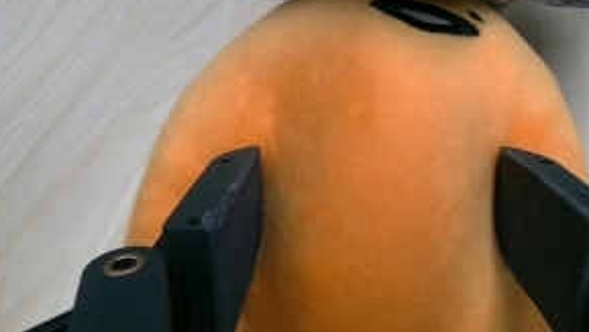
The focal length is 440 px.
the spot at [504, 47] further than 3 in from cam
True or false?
True
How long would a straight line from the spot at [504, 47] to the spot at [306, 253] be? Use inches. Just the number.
2.5
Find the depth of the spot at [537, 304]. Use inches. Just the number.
3.0
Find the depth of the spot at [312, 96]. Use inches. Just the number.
3.5
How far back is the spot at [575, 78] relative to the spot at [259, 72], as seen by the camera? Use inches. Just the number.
4.4
